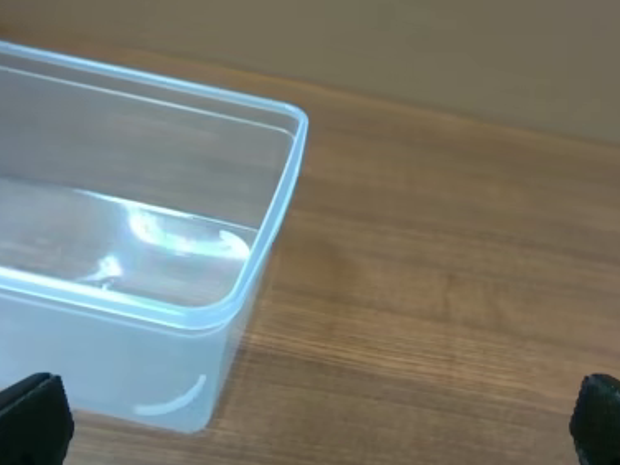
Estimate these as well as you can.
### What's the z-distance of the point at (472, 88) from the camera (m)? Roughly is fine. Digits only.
0.59

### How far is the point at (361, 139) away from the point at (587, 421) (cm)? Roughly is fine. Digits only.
45

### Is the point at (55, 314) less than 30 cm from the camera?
yes

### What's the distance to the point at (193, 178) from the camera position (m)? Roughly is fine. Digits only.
0.37

